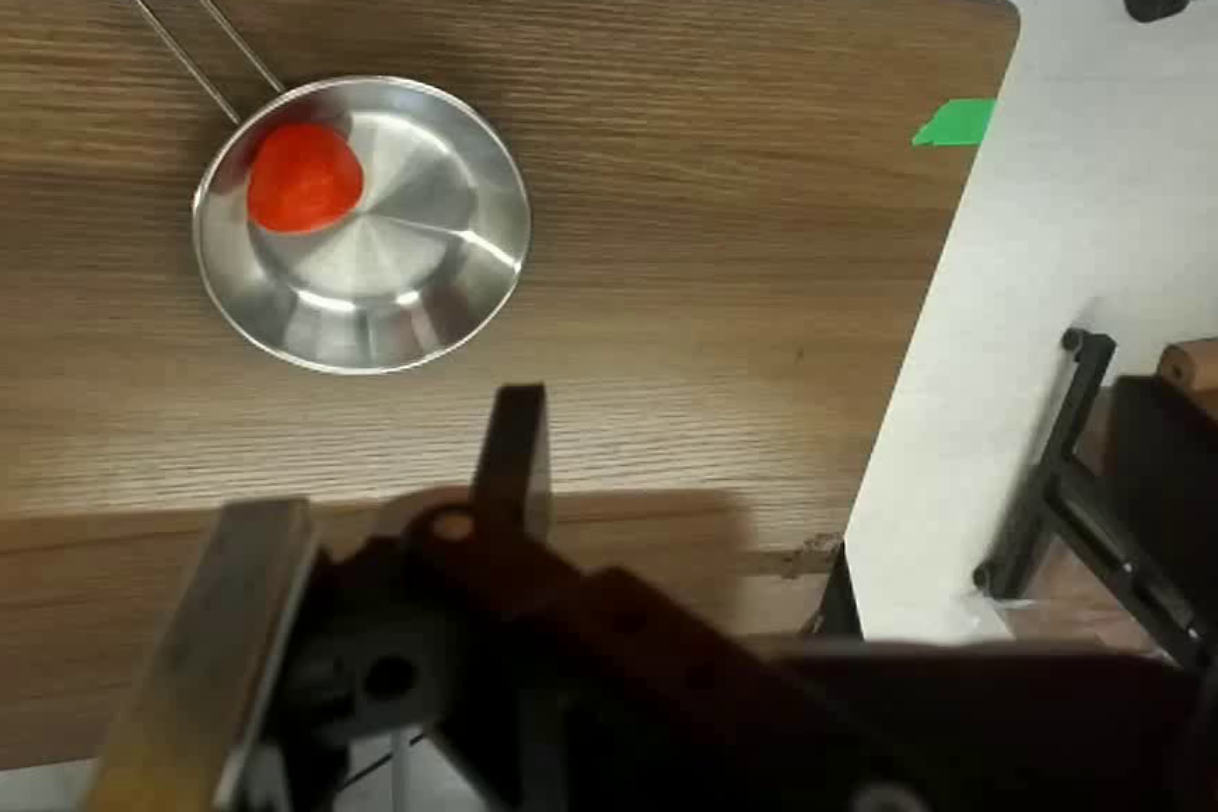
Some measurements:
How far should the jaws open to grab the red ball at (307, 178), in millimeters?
roughly 43 mm
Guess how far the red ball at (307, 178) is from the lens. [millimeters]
roughly 391 mm
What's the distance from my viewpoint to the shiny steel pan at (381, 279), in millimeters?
roughly 452 mm
